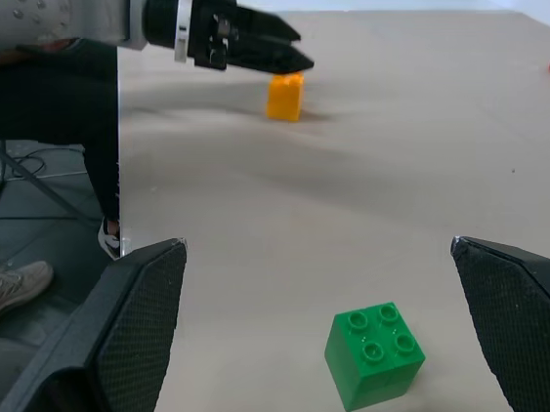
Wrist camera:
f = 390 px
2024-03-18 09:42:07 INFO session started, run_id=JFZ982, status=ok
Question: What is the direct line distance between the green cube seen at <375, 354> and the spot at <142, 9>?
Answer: about 29.6 centimeters

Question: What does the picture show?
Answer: A green toy brick sits on a pale table between two black gripper fingers, while another robot gripper reaches over an orange block further back.

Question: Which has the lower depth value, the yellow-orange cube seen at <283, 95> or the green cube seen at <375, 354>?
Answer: the green cube

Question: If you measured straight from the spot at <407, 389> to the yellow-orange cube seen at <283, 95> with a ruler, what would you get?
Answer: about 26.8 centimeters

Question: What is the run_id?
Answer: JFZ982

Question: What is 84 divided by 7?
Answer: 84 divided by 7 is 12.

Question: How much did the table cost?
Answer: I can't tell the table's price from a photo.

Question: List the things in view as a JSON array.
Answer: ["green toy brick", "orange block", "black gripper fingers", "robot arm with black gripper", "pale table", "person's leg", "shoes"]

